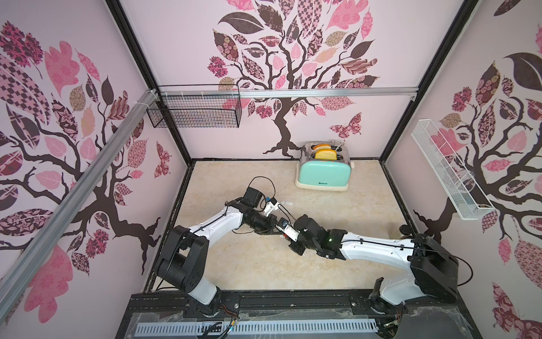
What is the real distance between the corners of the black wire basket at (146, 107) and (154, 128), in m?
0.086
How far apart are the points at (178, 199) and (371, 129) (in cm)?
112.8
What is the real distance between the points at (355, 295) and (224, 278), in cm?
50.9
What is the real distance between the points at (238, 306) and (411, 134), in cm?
103.7
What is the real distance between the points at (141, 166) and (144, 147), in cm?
8.8
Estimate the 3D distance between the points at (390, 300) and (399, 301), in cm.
3.0
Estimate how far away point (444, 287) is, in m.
0.419
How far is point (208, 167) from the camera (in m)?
1.213
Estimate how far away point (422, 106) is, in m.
0.961
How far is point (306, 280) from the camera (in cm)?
81.3
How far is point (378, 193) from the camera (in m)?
1.077
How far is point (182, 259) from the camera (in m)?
0.475
